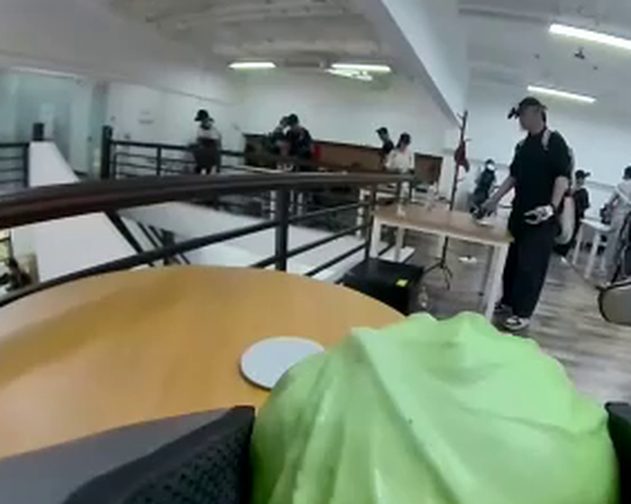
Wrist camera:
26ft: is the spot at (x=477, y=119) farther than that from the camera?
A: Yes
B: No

B

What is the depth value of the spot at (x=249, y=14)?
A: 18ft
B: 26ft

A

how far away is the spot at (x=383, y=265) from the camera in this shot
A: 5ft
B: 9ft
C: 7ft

C

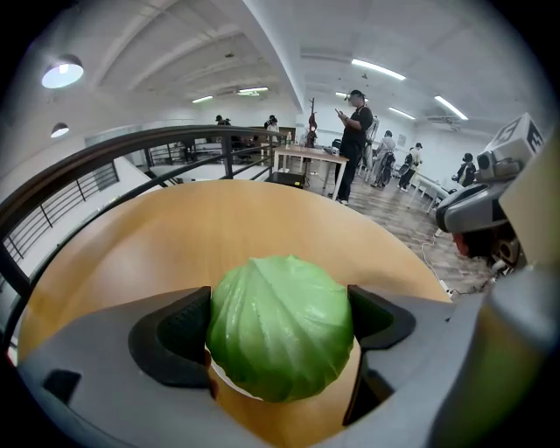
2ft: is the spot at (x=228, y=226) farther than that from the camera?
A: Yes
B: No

B

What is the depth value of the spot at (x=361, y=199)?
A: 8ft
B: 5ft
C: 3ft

A

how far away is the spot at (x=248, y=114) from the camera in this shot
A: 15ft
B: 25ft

A

